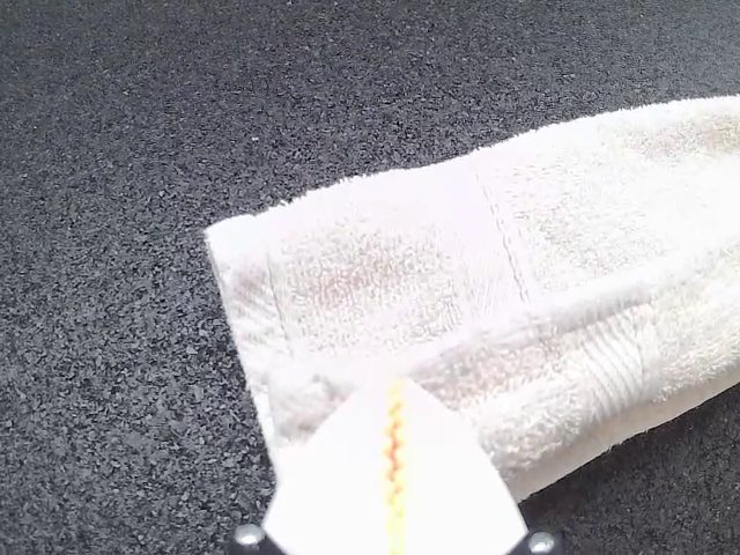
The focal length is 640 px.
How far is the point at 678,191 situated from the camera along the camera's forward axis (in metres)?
0.193

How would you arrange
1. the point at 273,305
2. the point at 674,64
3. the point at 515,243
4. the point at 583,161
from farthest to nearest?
the point at 674,64 > the point at 583,161 > the point at 515,243 > the point at 273,305

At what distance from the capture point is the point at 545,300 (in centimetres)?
16.3

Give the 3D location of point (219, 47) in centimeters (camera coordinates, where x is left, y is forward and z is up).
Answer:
(8.0, 24.9, 10.5)

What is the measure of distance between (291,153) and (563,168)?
96 millimetres

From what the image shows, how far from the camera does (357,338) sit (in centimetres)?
15.4

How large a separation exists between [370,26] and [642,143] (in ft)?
0.436

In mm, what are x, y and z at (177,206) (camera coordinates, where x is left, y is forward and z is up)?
(79, 208, 29)

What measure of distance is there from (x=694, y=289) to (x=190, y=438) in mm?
152

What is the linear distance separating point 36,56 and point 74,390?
0.181m

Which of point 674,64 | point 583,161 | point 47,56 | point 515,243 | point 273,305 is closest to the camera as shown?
point 273,305

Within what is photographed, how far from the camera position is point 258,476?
6.63 inches

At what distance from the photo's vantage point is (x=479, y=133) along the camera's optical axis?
0.237 meters

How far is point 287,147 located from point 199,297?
6.7cm

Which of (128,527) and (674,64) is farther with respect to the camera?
(674,64)

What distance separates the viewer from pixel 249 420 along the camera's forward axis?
0.577 feet

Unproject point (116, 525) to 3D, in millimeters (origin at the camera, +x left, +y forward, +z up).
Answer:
(83, 155, -69)

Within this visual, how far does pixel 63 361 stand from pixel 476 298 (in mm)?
130

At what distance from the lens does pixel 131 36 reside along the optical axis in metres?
0.251

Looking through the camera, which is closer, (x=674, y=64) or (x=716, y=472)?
(x=716, y=472)

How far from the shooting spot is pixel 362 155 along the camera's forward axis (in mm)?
226

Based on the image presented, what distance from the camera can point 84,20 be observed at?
0.843 ft
